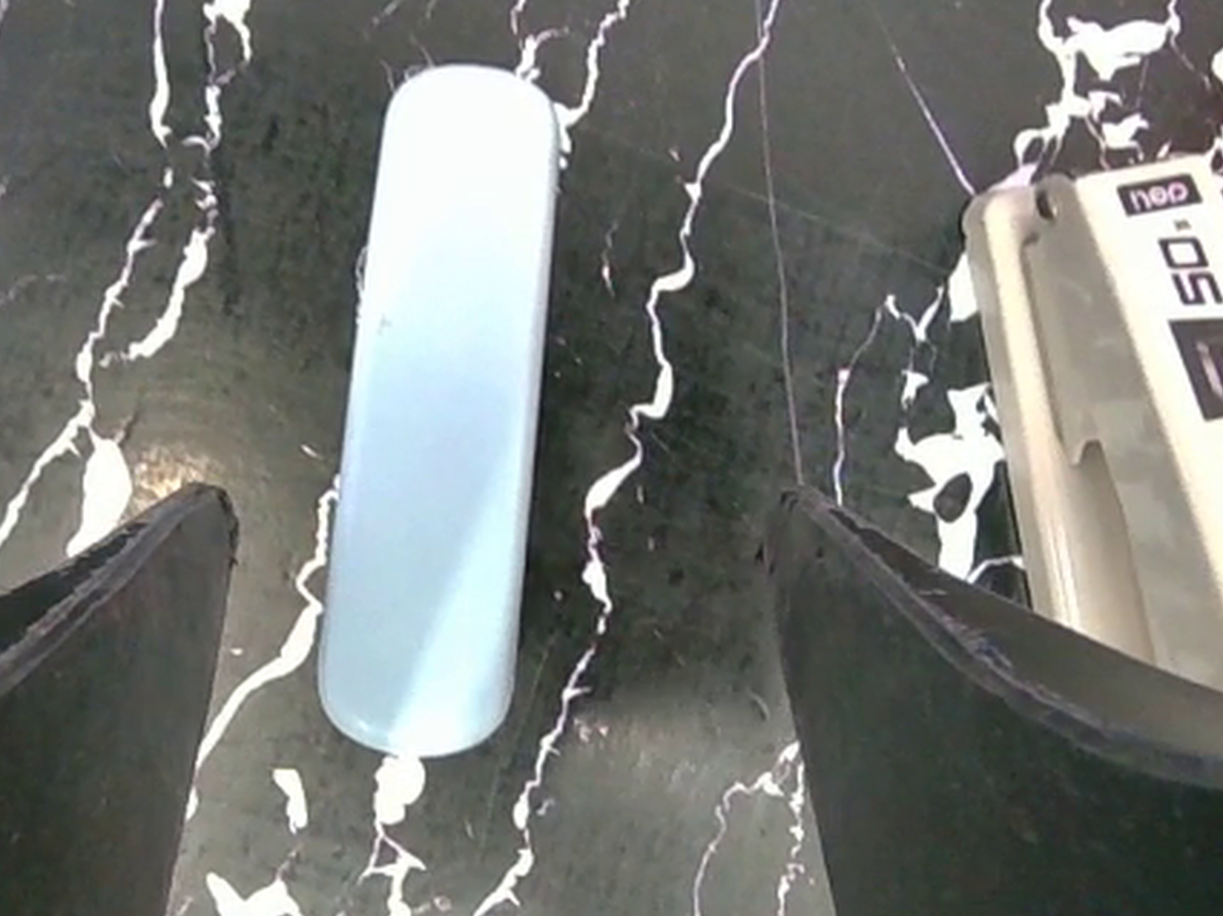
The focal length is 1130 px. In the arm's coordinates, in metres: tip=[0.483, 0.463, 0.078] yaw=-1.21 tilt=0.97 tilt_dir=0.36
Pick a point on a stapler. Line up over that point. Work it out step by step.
Stapler: pixel (1187, 538)
Where the gripper would land: (501, 514)
Offset right in the picture: about 0.104 m
Offset up in the picture: about -0.005 m
Picture right, in the arm's axes = (cos(yaw), sin(yaw)) = (cos(-1.21), sin(-1.21)) = (0.353, -0.936)
Picture up, in the arm's axes = (-sin(yaw), cos(yaw)) = (0.936, 0.353)
Move = offset right * picture right + offset up * picture up = 0.104 * (0.353, -0.936) + (-0.005) * (0.936, 0.353) = (0.032, -0.099) m
New position = tip + move = (0.483, 0.463) + (0.032, -0.099) = (0.515, 0.364) m
Distance to move = sqrt(0.032^2 + (-0.099)^2) = 0.104 m
Lined up already (within 0.02 m)? 0.104 >= 0.02, so no
